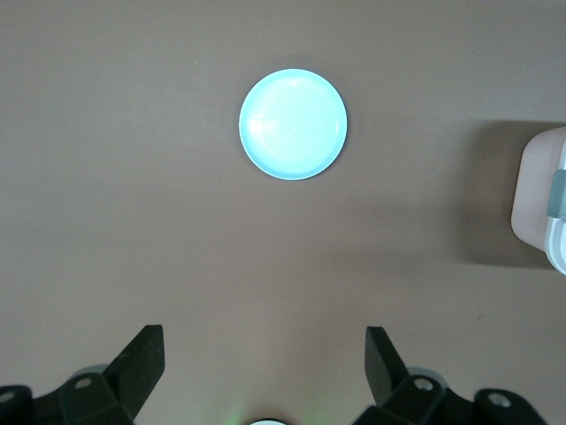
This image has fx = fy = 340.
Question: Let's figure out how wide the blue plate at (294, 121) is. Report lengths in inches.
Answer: 7.2 inches

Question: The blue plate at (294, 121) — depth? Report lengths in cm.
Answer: 59.6 centimeters

